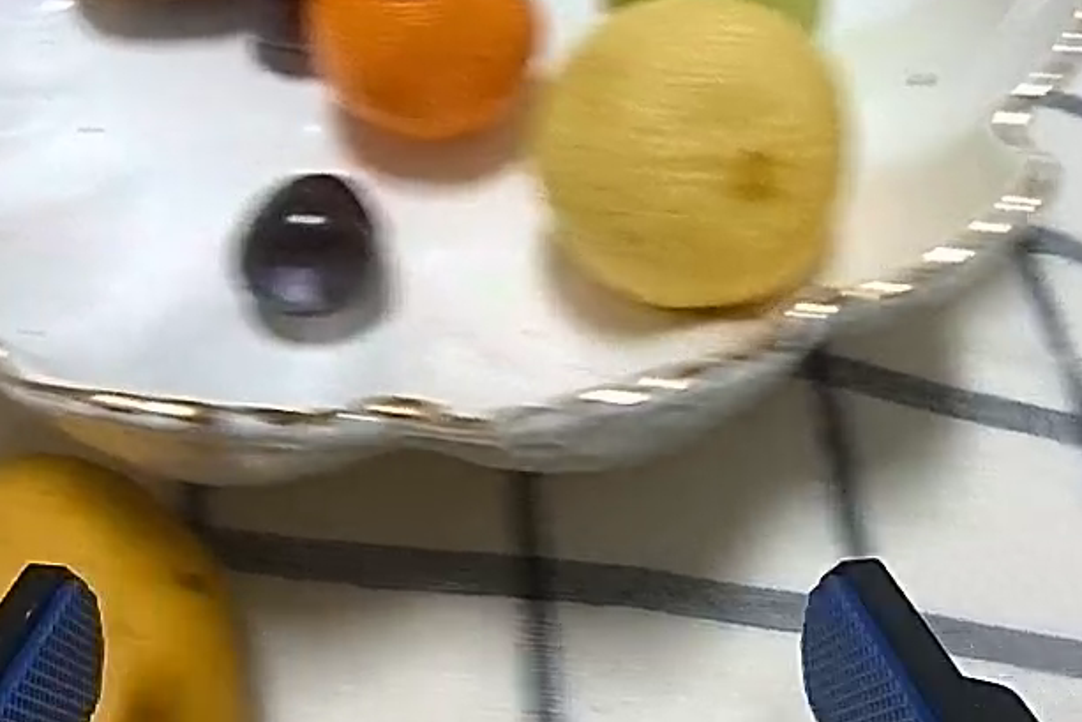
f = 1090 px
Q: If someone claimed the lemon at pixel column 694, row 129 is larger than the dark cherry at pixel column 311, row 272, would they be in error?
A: no
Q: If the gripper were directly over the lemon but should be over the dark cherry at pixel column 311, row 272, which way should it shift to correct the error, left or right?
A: left
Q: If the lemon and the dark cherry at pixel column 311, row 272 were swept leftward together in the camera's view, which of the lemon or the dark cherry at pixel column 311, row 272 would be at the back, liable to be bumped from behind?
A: the lemon
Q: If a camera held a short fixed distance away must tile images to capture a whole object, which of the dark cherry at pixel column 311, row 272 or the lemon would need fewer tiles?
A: the dark cherry
